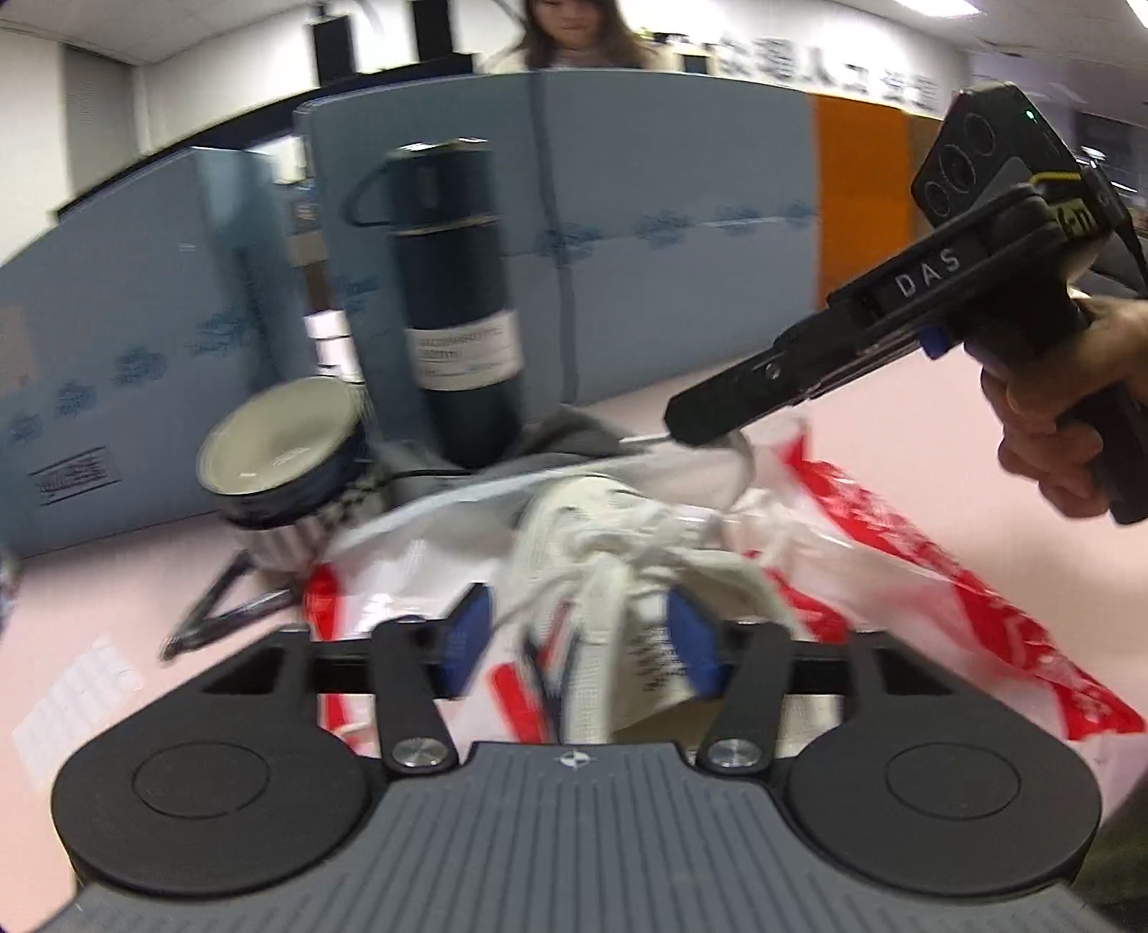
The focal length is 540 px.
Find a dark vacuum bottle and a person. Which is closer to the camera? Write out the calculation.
Dark vacuum bottle: pixel (451, 302), depth ≈ 29.0 cm
Person: pixel (574, 36), depth ≈ 81.0 cm
Comparison: 29.0 < 81.0
Closer: dark vacuum bottle
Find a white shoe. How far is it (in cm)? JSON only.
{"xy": [595, 531], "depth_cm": 20.6}
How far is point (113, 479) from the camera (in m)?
0.34
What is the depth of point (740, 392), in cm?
16.9
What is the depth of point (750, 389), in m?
0.17
